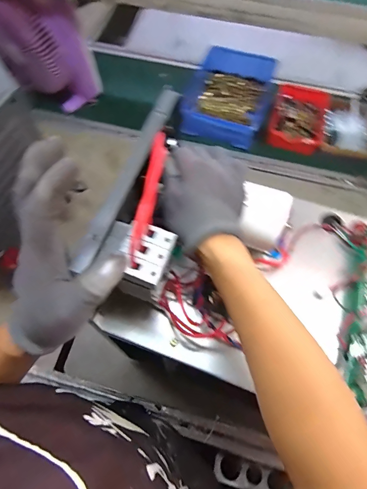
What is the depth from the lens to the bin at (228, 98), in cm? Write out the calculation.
Opposite edges: (239, 51), (214, 142)
True size parallel to the image plane ≈ 27.2 cm
Size in pixels = √((239 - 214)² + (142 - 51)²) = 94 px
Focal length ≈ 330 px
Depth = focal length × true size / size in pixels = 330 × 27.2 / 94 = 95.5 cm
